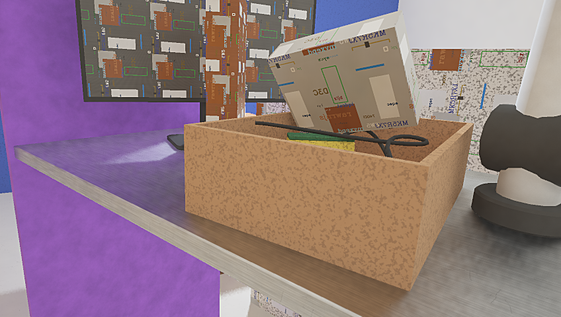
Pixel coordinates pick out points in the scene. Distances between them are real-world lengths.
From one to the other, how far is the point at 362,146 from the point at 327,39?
0.903ft

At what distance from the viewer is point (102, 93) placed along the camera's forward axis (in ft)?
2.598

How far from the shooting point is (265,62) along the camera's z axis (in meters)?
0.957

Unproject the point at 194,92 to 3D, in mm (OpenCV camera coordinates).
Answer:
(-218, -169, 887)

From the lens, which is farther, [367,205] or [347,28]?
[347,28]

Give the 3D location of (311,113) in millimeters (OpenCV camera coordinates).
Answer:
(54, -78, 613)

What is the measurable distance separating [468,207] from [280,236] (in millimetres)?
333

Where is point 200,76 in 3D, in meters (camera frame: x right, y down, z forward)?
(-0.204, -0.207, 0.884)

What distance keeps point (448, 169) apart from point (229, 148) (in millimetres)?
263

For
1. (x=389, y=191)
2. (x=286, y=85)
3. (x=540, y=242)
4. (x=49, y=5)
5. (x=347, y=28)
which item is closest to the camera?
(x=389, y=191)

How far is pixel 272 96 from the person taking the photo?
0.990 meters

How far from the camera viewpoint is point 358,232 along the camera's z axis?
0.341m

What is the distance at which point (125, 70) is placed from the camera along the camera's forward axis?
80.3 centimetres

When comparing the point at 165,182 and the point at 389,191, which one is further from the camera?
the point at 165,182

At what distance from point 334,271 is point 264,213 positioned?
10.3cm

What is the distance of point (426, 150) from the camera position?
664 millimetres

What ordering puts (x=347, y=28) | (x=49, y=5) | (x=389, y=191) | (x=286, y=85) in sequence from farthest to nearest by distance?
(x=49, y=5), (x=286, y=85), (x=347, y=28), (x=389, y=191)

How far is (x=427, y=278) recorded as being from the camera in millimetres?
346

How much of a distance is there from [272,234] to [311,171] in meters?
0.095

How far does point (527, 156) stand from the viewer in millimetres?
455

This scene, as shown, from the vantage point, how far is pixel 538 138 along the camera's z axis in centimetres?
44.4

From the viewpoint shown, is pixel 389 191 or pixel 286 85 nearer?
pixel 389 191

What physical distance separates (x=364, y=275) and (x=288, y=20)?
790 mm
